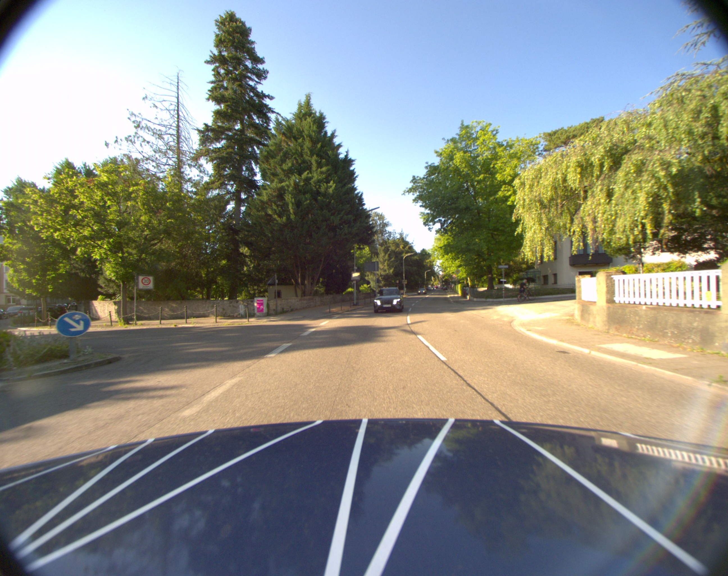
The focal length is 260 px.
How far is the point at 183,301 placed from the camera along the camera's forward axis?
18869 millimetres

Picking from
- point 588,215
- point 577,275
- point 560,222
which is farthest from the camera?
point 577,275

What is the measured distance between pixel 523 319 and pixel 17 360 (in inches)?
684

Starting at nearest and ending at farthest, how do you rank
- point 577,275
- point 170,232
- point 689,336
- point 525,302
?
point 689,336
point 170,232
point 525,302
point 577,275

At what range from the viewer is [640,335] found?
21.6ft

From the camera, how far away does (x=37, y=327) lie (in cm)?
1987

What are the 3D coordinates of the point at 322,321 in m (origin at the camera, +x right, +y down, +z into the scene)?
(-2.49, 1.74, 14.77)

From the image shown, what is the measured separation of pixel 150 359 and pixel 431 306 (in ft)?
67.2

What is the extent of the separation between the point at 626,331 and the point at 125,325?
25084 millimetres

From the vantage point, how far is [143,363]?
21.9ft

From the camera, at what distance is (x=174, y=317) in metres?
19.1

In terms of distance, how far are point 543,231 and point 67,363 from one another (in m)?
14.7

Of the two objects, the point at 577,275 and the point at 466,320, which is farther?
the point at 577,275

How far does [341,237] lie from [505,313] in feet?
39.0

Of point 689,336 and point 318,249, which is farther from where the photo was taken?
point 318,249

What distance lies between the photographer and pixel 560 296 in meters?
21.4

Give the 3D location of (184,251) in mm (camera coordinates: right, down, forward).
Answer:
(-13309, -2922, 18800)

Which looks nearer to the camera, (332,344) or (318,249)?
(332,344)

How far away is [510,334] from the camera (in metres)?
9.29

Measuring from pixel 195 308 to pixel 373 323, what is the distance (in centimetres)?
1392

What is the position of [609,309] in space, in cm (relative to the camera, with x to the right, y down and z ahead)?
(730, 55, 766)

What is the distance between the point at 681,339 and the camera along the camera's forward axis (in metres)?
5.69

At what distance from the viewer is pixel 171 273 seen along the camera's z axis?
1977 cm
